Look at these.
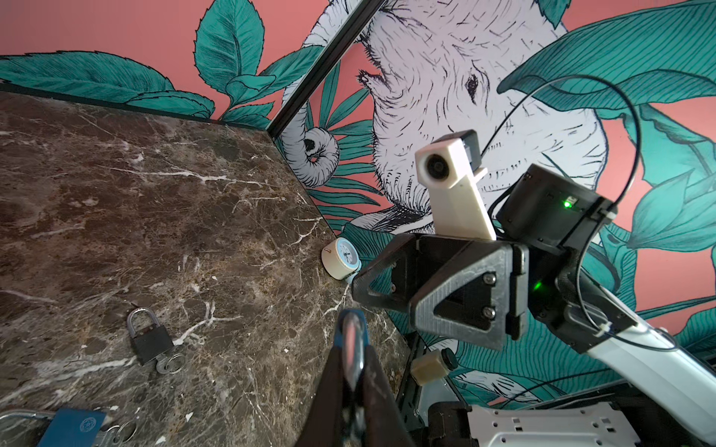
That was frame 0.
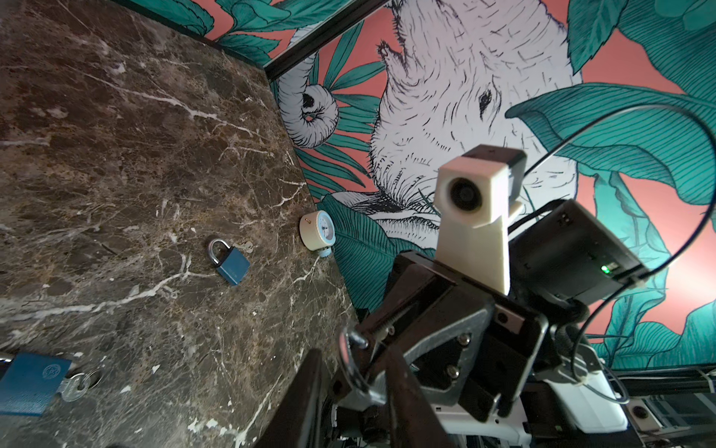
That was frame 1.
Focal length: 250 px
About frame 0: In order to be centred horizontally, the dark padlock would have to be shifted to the right.
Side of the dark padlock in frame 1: left.
